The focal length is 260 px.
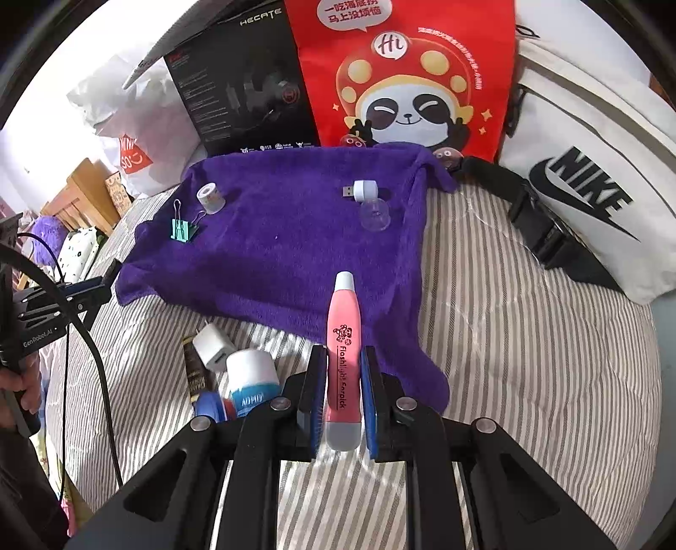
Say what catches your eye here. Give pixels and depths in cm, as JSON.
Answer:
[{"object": "pink flashlight earpick", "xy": [344, 360], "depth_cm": 11.6}]

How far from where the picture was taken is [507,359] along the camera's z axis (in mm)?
165

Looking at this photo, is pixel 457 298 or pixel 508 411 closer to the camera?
pixel 508 411

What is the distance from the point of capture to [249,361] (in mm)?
163

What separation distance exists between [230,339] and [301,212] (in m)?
0.15

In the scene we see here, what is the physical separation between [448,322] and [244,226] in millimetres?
231

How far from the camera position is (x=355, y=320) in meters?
0.12

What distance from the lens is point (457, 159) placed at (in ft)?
0.84

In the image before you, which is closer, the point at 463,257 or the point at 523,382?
the point at 523,382

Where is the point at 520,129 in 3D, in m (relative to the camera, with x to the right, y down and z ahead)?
(0.195, -0.174, 0.196)

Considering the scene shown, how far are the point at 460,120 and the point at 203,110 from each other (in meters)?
0.36

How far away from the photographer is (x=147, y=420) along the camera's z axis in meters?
0.18

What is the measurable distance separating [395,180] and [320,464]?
0.27 metres

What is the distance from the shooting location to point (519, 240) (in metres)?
0.22

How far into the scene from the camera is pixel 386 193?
0.26m

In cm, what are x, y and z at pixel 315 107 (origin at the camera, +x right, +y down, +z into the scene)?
(-3.4, -21.8, 25.8)

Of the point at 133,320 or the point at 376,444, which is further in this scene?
the point at 133,320

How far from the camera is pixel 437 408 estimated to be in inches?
5.66
